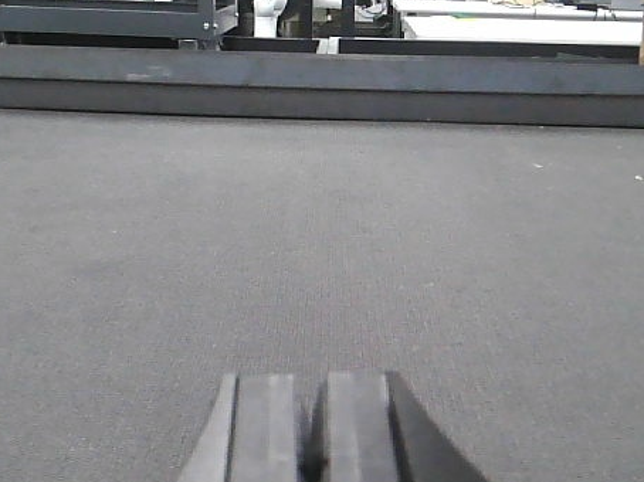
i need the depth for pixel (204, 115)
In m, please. 0.944
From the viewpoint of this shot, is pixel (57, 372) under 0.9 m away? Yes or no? yes
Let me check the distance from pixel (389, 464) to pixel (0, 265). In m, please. 0.485
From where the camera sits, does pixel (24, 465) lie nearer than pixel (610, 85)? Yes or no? yes
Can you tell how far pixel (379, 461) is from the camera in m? 0.090
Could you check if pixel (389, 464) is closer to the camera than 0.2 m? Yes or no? yes
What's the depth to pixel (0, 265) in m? 0.509
